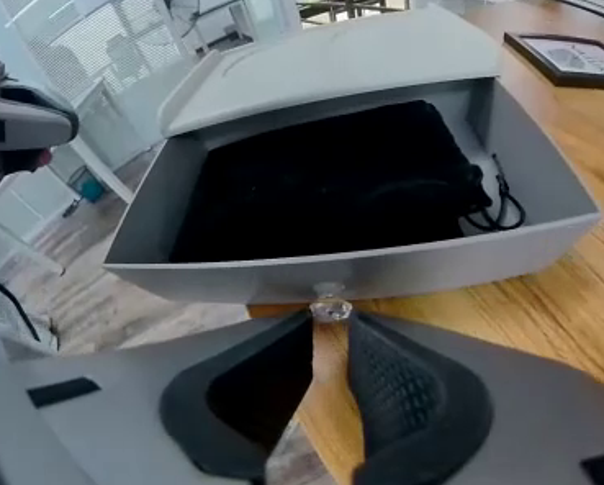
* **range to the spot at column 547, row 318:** 10 centimeters
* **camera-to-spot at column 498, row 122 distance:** 12 centimeters
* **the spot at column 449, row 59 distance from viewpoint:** 11 centimeters
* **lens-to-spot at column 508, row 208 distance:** 12 centimeters
